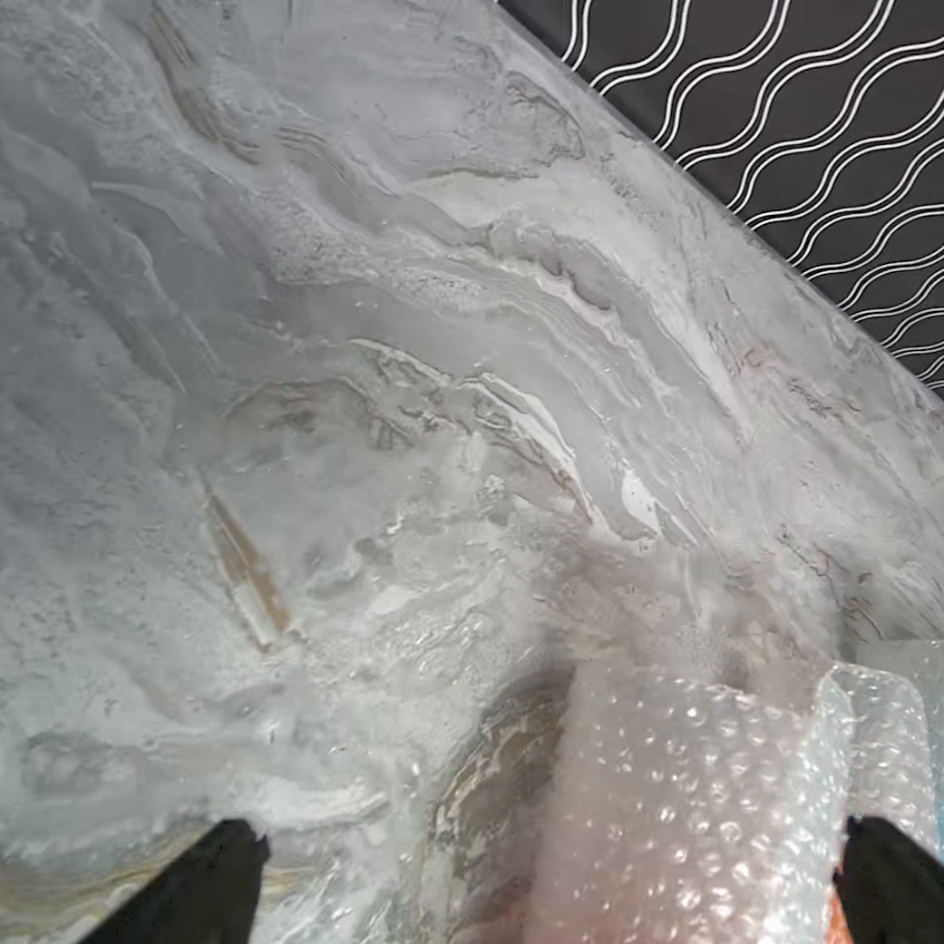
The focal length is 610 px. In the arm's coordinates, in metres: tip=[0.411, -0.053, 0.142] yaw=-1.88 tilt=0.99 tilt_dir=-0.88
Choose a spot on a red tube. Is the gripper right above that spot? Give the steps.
Red tube: at (650, 850)
Going straight down, the gripper lands at: (298, 797)
Offset right in the image: about 0.088 m
Offset up in the image: about -0.015 m
Image right, in the arm's axes = (cos(yaw), sin(yaw)) = (cos(-1.88), sin(-1.88)) = (-0.304, -0.953)
Image up, in the arm's axes = (-sin(yaw), cos(yaw)) = (0.953, -0.304)
Move = offset right * image right + offset up * image up = 0.088 * (-0.304, -0.953) + (-0.015) * (0.953, -0.304) = (-0.041, -0.079) m
New position = tip + move = (0.411, -0.053) + (-0.041, -0.079) = (0.370, -0.132) m
Length of the move = sqrt((-0.041)^2 + (-0.079)^2) = 0.089 m
Lined up (within 0.02 m)? 0.089 >= 0.02, so no
